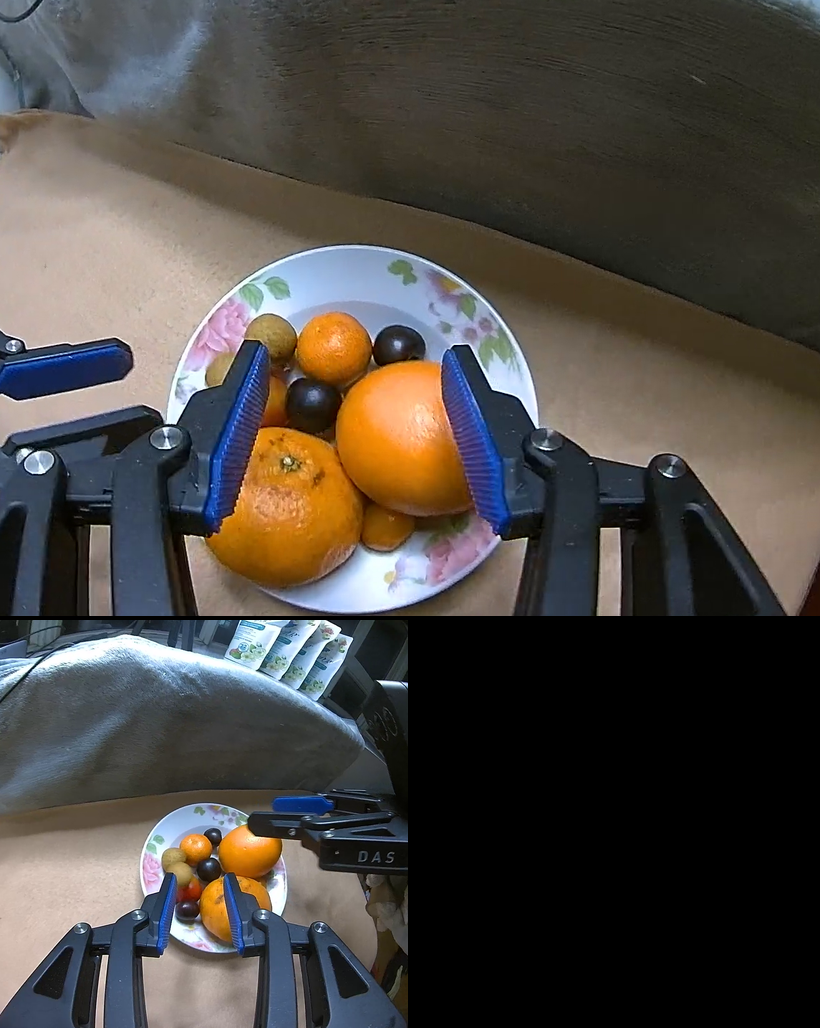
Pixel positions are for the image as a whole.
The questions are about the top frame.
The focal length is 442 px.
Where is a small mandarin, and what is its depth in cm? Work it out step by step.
Location: (333, 349)
Edge pixels: (299, 334), (371, 362)
Size in the image = sqrt((371 - 299)^2 + (362 - 334)^2) = 77 px
Physical size ≈ 3.7 cm
Distance = focal length * physical size / size in the image = 442 * 3.7 / 77 = 21.2 cm
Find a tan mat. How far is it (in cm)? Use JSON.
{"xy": [76, 248], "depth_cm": 31.0}
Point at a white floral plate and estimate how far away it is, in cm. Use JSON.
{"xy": [406, 283], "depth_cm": 21.6}
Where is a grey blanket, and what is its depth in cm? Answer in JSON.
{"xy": [492, 40], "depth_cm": 12.3}
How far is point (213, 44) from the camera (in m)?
0.173
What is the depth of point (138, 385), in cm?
24.7
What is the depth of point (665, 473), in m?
0.061
